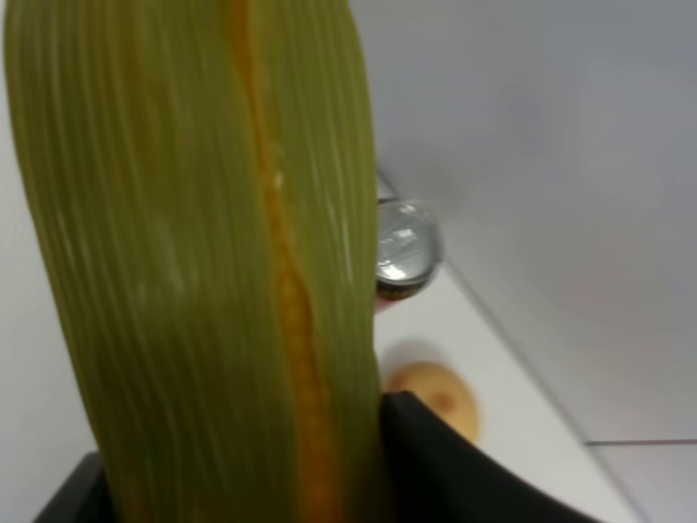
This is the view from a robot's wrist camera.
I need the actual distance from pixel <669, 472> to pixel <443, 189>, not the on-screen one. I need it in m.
0.267

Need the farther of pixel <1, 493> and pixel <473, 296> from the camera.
pixel <473, 296>

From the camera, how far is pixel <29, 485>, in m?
0.406

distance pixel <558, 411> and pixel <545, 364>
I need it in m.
0.035

